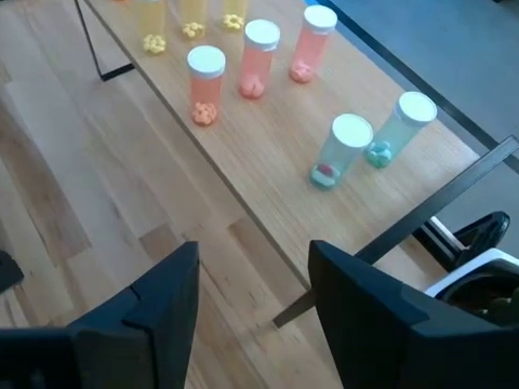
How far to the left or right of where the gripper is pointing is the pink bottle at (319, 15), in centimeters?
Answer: 6 cm right
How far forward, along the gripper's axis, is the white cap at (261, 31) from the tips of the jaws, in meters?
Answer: 0.19 m
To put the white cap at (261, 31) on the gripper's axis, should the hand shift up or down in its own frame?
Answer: up
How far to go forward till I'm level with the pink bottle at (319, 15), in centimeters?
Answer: 21 cm
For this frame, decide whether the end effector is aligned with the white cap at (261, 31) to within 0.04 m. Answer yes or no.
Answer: no
